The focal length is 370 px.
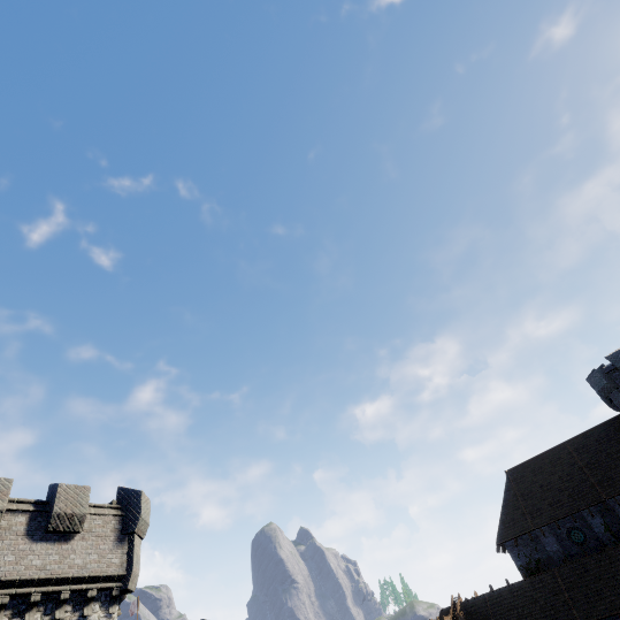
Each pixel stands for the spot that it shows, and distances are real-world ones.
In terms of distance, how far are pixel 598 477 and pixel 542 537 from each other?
6.73 metres

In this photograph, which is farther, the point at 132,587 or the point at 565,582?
the point at 565,582

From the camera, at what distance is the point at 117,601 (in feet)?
48.0

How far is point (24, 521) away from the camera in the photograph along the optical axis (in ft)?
44.8

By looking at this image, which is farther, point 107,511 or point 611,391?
point 611,391

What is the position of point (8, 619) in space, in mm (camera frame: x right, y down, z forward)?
(-10548, 10833, 11910)

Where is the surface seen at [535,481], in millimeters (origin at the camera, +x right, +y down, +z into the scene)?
(20521, 15939, 34585)

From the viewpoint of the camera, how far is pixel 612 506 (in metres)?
29.3

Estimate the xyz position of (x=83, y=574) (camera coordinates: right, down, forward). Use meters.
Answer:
(-9.12, 10.65, 13.90)

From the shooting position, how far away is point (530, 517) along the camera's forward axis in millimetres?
32422

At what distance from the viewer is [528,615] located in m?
27.8

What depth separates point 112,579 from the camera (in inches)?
574

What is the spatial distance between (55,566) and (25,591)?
1114 mm

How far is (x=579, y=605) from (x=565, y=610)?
3.29ft

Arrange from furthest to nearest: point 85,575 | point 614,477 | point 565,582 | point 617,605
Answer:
point 614,477, point 565,582, point 617,605, point 85,575

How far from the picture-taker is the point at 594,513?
29.8 meters

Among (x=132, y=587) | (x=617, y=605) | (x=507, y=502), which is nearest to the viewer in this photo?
(x=132, y=587)

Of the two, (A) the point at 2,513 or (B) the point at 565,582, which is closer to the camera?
(A) the point at 2,513

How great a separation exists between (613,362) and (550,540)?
15592mm

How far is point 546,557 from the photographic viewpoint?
3061 centimetres

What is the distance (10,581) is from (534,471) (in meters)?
39.7

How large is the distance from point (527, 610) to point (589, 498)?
986 cm

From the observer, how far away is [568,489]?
32.0m
